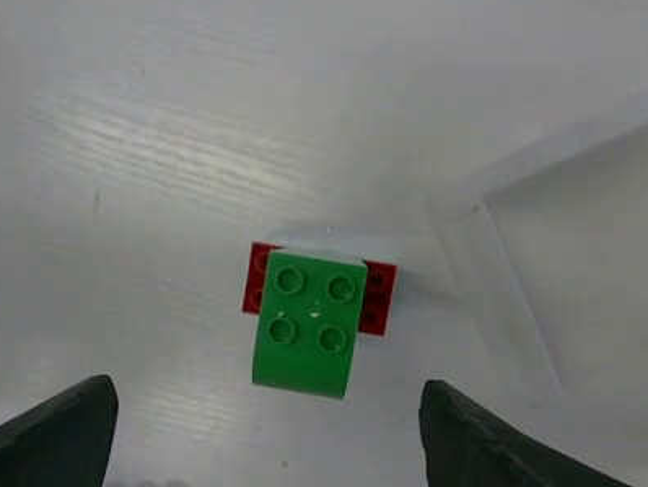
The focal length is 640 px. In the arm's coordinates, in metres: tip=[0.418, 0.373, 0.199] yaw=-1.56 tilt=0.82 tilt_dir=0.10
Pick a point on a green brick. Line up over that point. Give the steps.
Green brick: pixel (313, 293)
Spot straight below the gripper: (291, 360)
Gap right in the picture ≈ 0.007 m
Gap up in the picture ≈ 0.021 m
Picture right, in the arm's axes = (cos(yaw), sin(yaw)) = (cos(-1.56), sin(-1.56)) = (0.011, -1.000)
Picture up, in the arm's axes = (-sin(yaw), cos(yaw)) = (1.000, 0.011)
Move = gap right × picture right + gap up × picture up = 0.007 × (0.011, -1.000) + 0.021 × (1.000, 0.011) = (0.021, -0.007) m
New position = tip + move = (0.418, 0.373) + (0.021, -0.007) = (0.439, 0.366) m
Distance to move = √(0.021² + (-0.007)²) = 0.022 m
Lined up before the move (within 0.02 m)? 0.022 ≥ 0.02, so no
